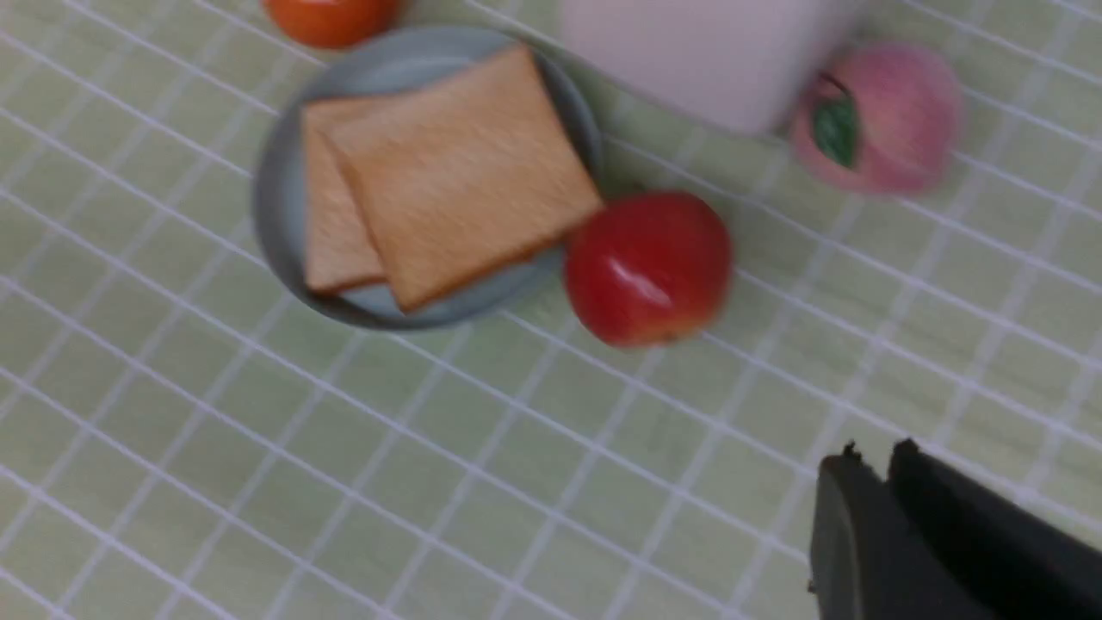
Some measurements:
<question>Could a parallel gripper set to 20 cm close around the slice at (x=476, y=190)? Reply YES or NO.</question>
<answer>YES</answer>
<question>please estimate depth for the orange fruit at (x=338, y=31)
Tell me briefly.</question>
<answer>Around 43.1 cm.</answer>
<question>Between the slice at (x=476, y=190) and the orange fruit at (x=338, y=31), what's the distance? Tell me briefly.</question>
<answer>~12.7 cm</answer>
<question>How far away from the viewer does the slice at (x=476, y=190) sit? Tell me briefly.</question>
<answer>Estimated at 39.6 cm.</answer>
